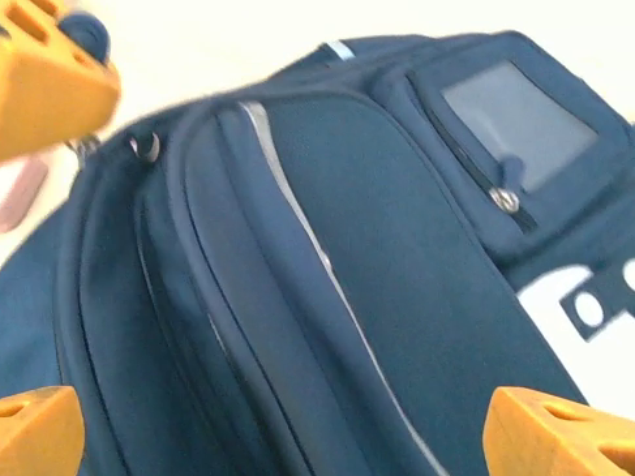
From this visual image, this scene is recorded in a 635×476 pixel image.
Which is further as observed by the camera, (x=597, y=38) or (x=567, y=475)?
(x=597, y=38)

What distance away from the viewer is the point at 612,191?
12.47 inches

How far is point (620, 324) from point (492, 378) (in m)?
0.092

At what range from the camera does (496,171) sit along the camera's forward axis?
0.298m

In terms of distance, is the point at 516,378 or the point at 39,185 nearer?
the point at 516,378

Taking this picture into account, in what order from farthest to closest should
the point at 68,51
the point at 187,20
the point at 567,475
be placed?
the point at 187,20
the point at 68,51
the point at 567,475

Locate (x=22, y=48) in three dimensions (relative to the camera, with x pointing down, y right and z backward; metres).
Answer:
(-0.040, -0.062, -0.103)

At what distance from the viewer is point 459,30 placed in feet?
1.547

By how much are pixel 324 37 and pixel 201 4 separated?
0.126 m

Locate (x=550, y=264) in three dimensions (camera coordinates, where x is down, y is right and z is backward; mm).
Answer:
(14, 123, -281)

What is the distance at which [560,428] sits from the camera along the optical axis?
0.254 feet

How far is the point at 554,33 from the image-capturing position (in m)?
0.476

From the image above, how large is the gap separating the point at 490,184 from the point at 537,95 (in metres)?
0.093

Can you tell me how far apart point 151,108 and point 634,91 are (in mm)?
400

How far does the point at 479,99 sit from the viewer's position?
12.52 inches

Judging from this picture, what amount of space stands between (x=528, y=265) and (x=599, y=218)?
0.199 feet

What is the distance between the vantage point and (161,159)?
0.488ft

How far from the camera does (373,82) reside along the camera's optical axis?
288mm

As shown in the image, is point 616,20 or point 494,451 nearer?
point 494,451

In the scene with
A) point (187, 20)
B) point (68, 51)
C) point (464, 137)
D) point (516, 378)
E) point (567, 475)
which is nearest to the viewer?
point (567, 475)

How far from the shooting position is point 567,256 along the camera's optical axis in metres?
0.285

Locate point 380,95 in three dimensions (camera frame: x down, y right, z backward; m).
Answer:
(-0.079, 0.035, -0.288)

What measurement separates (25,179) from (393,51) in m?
0.262
